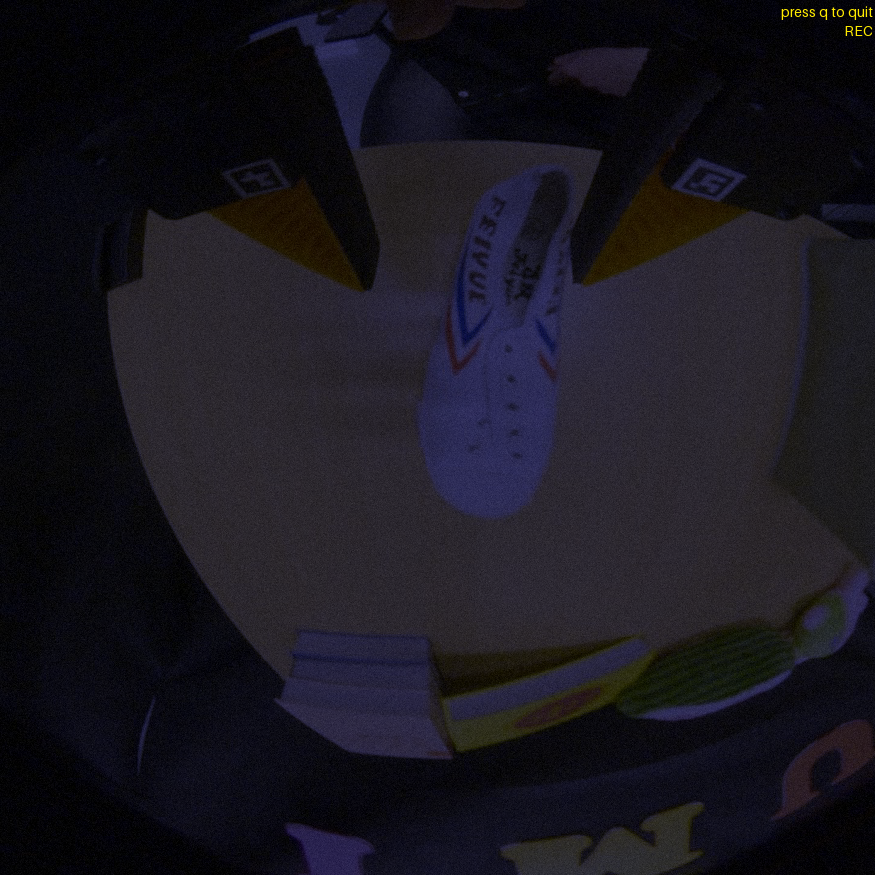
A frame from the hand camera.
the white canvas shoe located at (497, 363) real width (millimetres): 70
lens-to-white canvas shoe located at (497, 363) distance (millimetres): 218
